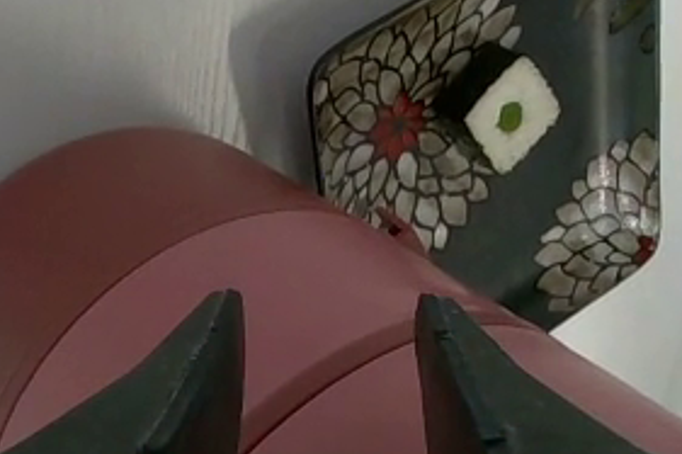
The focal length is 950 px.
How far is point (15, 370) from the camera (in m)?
0.237
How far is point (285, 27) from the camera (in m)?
0.345
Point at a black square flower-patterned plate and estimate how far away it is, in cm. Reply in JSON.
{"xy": [547, 234], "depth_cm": 46.6}
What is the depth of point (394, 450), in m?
0.178
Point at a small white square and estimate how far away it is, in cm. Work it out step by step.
Location: (515, 112)
Edge pixels: (484, 147), (545, 80)
Apparent size = √((545 - 484)² + (147 - 80)²) = 91 px
True size ≈ 3.8 cm
Depth = focal length · true size / apparent size = 950 · 3.8 / 91 = 39.7 cm
